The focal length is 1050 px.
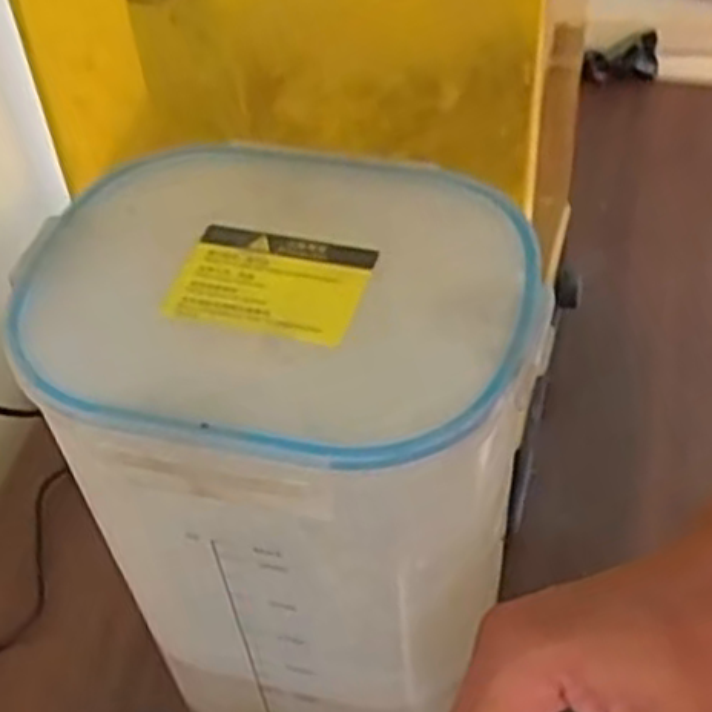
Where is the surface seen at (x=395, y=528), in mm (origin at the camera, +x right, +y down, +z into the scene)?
(13, 58, 347)

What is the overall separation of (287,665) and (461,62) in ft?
0.822

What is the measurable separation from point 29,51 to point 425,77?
183 millimetres

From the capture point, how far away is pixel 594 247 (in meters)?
0.799

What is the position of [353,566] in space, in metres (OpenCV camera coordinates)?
(-0.001, 0.074, 0.362)

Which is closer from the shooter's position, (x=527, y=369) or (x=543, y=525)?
(x=527, y=369)

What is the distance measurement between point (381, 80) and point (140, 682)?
1.117 ft

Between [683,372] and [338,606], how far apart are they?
0.401 metres

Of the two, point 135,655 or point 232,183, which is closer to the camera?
point 232,183

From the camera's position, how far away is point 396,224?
38.5cm

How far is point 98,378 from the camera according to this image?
0.339 meters

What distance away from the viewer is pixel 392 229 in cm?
38.4

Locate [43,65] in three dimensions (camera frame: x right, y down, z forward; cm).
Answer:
(-14.0, -12.7, 49.6)

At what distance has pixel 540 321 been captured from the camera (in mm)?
355

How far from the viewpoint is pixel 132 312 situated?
0.361m

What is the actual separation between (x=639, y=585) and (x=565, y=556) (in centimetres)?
24.3

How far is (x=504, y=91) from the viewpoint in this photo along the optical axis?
415 millimetres

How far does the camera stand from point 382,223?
0.385 m

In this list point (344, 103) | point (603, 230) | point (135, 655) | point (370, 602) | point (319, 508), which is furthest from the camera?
point (603, 230)

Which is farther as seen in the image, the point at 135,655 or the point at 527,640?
the point at 135,655

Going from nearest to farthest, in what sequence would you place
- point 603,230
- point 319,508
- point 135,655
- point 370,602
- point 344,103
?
point 319,508 < point 370,602 < point 344,103 < point 135,655 < point 603,230

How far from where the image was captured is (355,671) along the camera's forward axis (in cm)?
42.8

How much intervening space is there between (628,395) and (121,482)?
43.6cm
